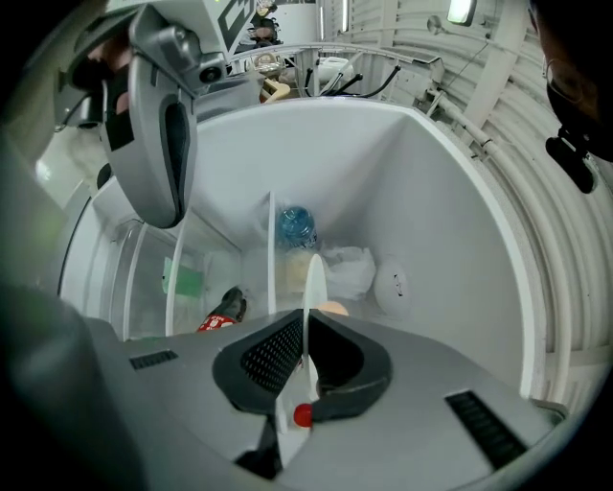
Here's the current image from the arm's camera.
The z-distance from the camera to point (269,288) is 204 millimeters.
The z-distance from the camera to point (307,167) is 232 millimeters.
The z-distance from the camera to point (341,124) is 166 millimeters.
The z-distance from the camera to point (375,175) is 249 millimeters.
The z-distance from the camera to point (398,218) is 216 millimeters.
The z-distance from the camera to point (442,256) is 136 millimeters.
